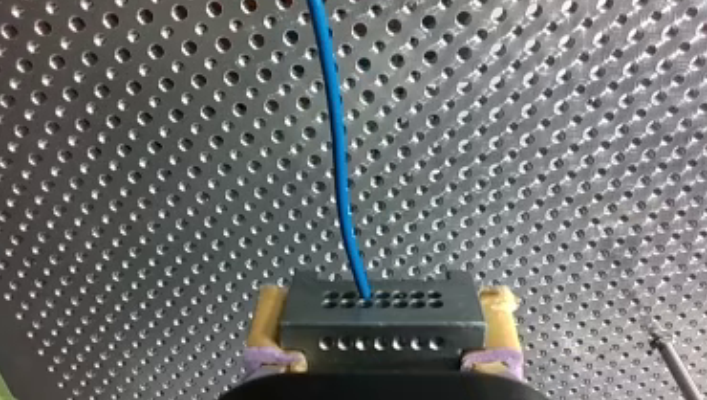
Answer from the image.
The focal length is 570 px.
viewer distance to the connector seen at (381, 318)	10.9 centimeters
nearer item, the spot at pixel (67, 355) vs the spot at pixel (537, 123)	The spot at pixel (537, 123)
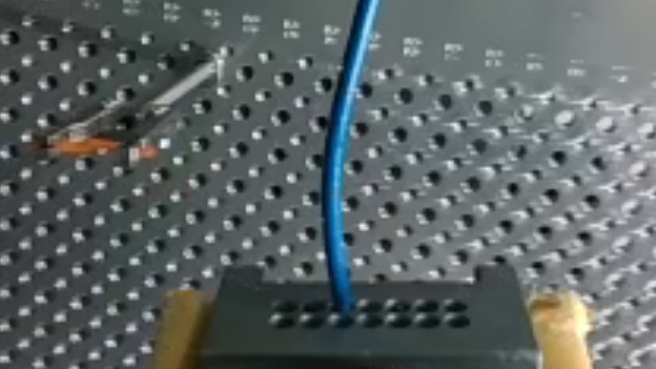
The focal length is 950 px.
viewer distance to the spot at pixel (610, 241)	47.6 centimeters
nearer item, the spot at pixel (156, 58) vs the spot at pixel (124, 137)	The spot at pixel (124, 137)
